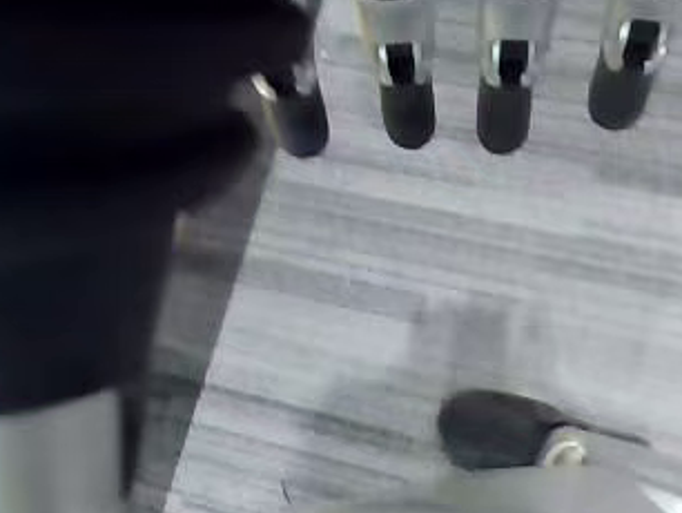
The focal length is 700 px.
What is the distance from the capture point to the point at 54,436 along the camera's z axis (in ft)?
0.233

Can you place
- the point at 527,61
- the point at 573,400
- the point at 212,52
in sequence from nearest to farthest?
1. the point at 212,52
2. the point at 527,61
3. the point at 573,400

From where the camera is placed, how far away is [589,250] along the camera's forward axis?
586mm

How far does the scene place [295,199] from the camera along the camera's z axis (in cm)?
66.5

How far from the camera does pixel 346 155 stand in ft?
2.162

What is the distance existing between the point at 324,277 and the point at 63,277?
0.578m

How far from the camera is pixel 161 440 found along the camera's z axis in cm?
65.0

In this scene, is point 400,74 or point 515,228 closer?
point 400,74

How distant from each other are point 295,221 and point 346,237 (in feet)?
0.171

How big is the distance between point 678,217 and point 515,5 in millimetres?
509

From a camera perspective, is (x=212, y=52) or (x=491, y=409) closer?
(x=212, y=52)

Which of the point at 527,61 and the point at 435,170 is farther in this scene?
the point at 435,170

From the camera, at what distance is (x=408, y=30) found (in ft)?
0.554

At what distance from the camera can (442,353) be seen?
0.598 metres

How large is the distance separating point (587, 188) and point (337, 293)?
239 millimetres

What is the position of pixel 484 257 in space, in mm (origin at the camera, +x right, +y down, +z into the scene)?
(126, 1, 605)

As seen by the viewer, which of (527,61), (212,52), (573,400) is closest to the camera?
(212,52)

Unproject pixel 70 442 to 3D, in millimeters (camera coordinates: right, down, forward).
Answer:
(-27, 19, 73)

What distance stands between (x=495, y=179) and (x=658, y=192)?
14.1 cm

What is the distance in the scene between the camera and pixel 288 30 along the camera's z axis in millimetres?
65

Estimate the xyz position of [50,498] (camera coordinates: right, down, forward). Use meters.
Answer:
(-0.029, 0.025, 0.075)

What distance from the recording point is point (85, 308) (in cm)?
6.5

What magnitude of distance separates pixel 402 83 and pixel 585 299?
43.2cm
